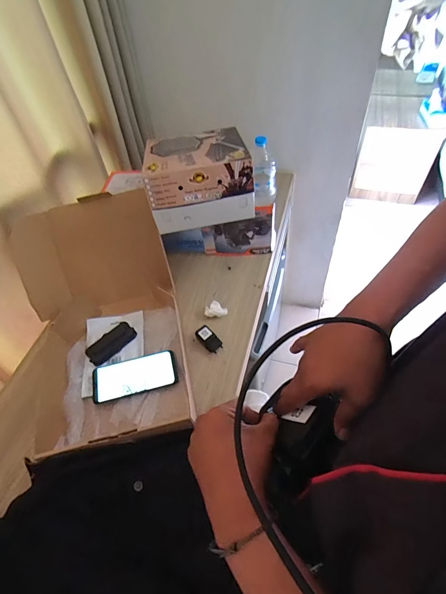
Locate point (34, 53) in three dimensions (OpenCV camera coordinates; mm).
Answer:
(-406, -528, 680)

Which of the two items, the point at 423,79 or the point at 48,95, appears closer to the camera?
the point at 48,95

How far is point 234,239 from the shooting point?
79.9 centimetres

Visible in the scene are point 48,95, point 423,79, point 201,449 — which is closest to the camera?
point 201,449

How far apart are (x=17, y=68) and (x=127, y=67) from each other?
0.887 feet

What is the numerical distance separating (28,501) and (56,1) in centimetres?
95.8

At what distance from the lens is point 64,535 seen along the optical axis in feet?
1.600

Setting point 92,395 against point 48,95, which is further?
point 48,95

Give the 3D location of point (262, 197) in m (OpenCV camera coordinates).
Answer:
(0.120, -0.302, 0.945)

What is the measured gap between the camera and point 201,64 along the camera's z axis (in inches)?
27.77

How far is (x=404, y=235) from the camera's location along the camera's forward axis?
196.7 centimetres

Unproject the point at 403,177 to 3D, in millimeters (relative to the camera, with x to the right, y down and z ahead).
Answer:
(970, -644, 1662)

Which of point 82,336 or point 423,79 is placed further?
point 423,79

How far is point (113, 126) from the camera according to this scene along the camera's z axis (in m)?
0.883

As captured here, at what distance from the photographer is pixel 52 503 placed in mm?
513

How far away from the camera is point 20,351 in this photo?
0.810m

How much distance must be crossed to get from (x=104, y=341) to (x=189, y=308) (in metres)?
0.200

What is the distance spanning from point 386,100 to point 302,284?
982 millimetres

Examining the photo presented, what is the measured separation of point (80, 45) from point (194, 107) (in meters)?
0.294

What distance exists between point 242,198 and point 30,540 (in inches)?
26.04

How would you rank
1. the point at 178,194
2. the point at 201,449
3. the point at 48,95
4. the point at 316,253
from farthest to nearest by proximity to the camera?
the point at 316,253
the point at 48,95
the point at 178,194
the point at 201,449

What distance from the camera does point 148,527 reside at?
1.654 feet

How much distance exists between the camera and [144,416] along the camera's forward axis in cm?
63.6
